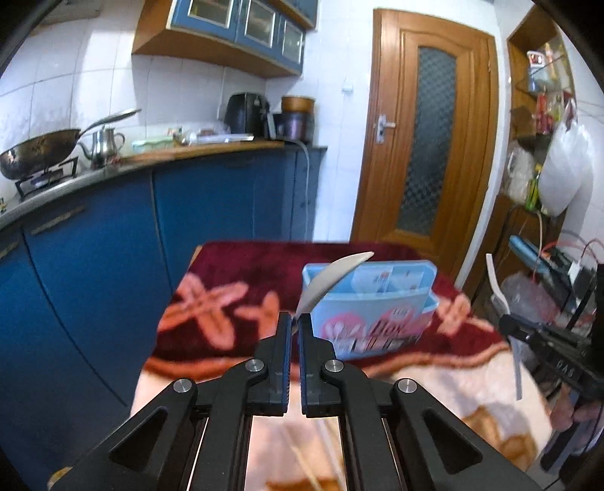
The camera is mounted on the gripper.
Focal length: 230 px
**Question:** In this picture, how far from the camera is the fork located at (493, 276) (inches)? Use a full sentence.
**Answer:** The fork located at (493, 276) has a depth from the camera of 7.0 in.

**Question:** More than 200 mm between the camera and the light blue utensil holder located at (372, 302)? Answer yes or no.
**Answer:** Yes

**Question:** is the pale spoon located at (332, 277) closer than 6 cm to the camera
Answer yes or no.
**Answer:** No

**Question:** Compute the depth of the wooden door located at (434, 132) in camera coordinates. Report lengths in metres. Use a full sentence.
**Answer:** The wooden door located at (434, 132) lies at roughly 1.081 m from the camera.

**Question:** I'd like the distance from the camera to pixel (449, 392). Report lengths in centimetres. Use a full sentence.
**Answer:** In this image, the depth of pixel (449, 392) is roughly 22.2 cm.

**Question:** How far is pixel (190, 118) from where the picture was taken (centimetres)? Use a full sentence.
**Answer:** Pixel (190, 118) appears at a camera distance of 100.1 cm.

